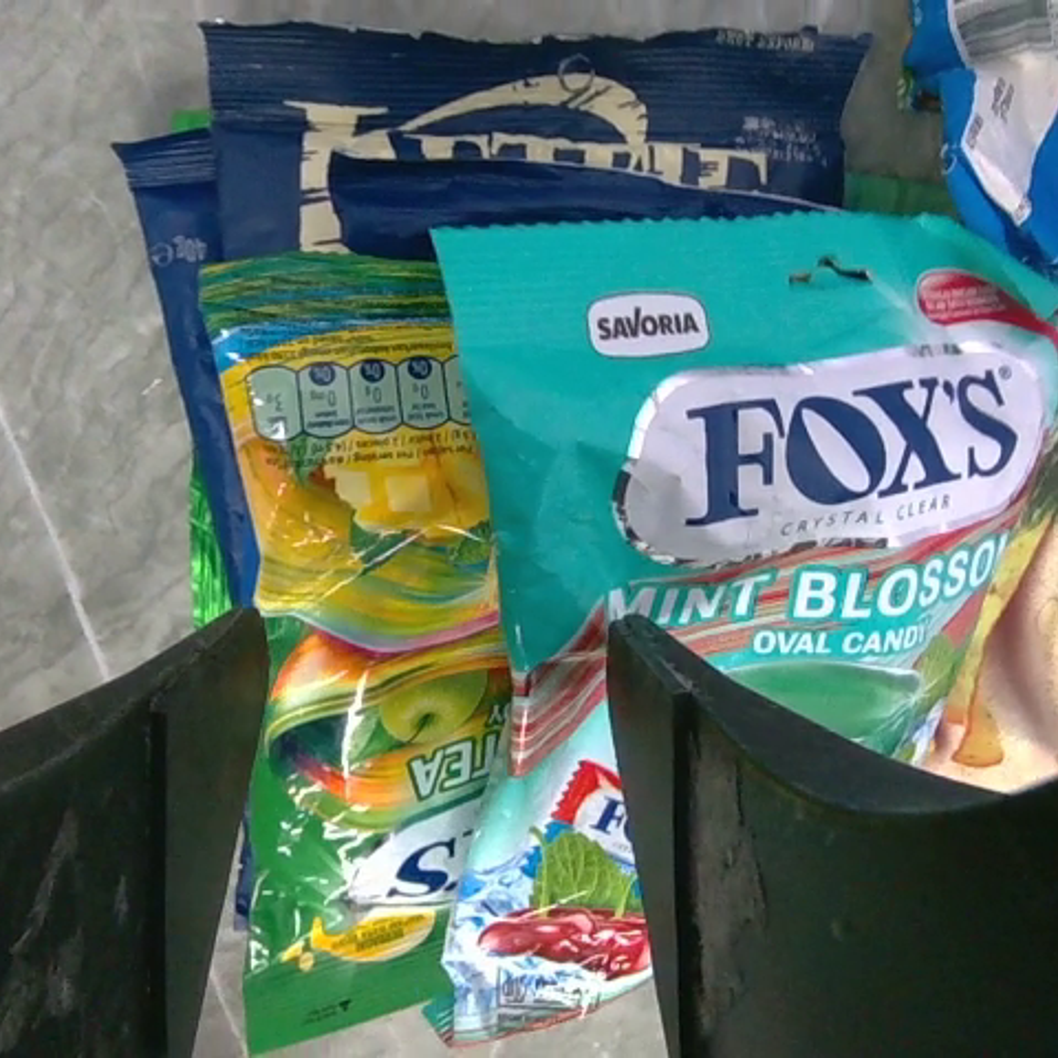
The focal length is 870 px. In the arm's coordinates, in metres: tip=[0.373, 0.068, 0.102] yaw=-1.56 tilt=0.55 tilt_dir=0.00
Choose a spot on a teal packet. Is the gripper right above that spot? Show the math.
Teal packet: at (759, 430)
Spot straight below the gripper: (453, 596)
Offset right in the picture: about 0.050 m
Offset up in the picture: about 0.032 m
Picture right, in the arm's axes = (cos(yaw), sin(yaw)) = (cos(-1.56), sin(-1.56)) = (0.011, -1.000)
Picture up, in the arm's axes = (-sin(yaw), cos(yaw)) = (1.000, 0.011)
Move = offset right * picture right + offset up * picture up = 0.050 * (0.011, -1.000) + 0.032 * (1.000, 0.011) = (0.033, -0.050) m
New position = tip + move = (0.373, 0.068) + (0.033, -0.050) = (0.406, 0.018) m
Distance to move = sqrt(0.033^2 + (-0.050)^2) = 0.060 m
Lined up (within 0.02 m)? 0.060 >= 0.02, so no
